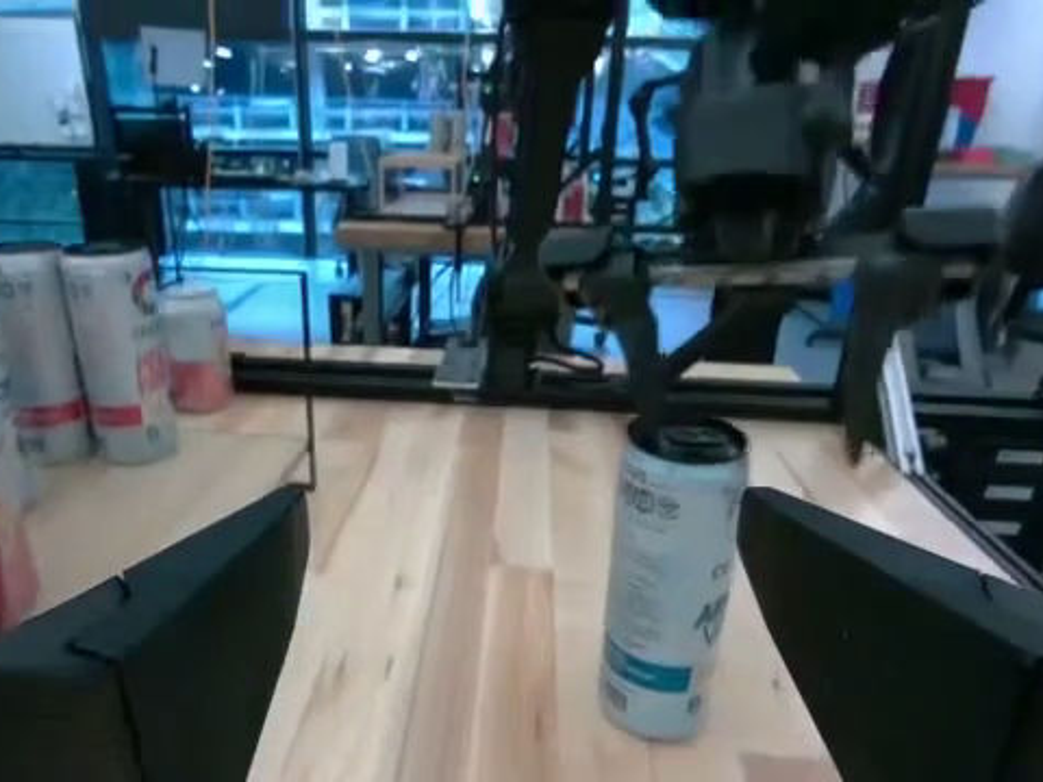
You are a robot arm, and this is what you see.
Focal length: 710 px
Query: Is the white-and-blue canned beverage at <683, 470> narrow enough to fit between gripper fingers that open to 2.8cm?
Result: no
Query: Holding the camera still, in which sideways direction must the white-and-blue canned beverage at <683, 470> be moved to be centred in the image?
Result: left
